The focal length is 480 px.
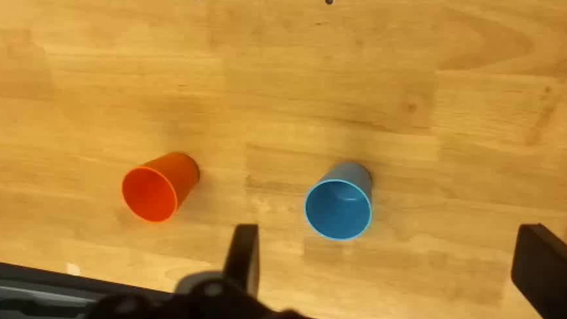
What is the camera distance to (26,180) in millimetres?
772

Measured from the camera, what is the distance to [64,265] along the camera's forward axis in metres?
0.818

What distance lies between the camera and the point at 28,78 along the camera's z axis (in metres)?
0.696

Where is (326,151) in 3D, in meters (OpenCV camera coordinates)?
(0.054, -0.010, 0.598)

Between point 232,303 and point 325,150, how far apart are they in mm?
498

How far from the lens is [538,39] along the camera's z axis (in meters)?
0.484

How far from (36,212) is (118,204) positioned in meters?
0.164

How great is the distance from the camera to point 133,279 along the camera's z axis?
0.784 metres

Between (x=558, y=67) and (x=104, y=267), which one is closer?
(x=558, y=67)

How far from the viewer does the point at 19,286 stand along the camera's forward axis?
1307mm

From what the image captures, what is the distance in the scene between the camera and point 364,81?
553mm

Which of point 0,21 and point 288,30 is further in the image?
point 0,21

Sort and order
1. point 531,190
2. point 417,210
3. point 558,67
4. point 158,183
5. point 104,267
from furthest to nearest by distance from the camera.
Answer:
point 104,267
point 158,183
point 417,210
point 531,190
point 558,67

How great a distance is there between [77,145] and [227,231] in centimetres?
25.3

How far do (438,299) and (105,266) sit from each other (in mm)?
530

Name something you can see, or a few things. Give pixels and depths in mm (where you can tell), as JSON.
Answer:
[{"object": "blue cup", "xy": [339, 207], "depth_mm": 594}, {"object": "orange cup", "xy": [157, 188]}]

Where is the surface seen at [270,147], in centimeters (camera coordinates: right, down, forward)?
(-1.7, -1.6, 62.1)

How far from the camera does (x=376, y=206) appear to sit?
60.6 cm
